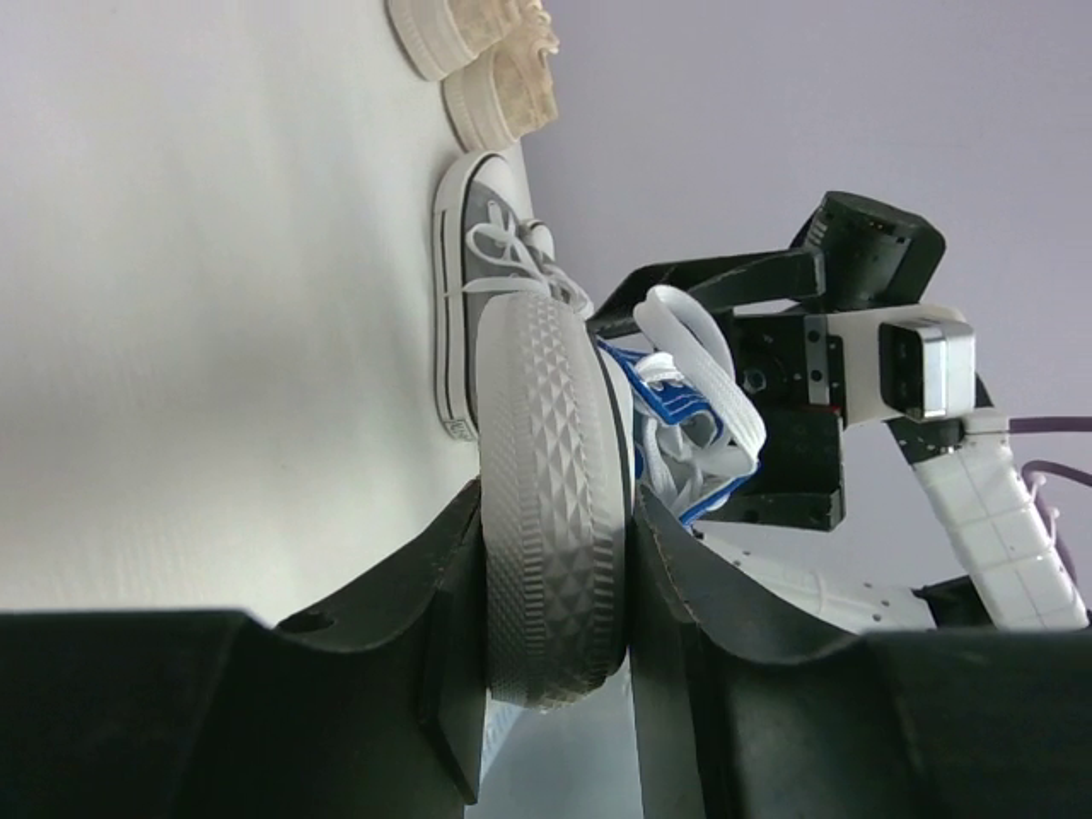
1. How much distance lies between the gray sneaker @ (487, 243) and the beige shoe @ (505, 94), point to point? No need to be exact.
approximately 6 in
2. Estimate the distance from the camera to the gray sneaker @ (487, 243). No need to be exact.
approximately 20 in
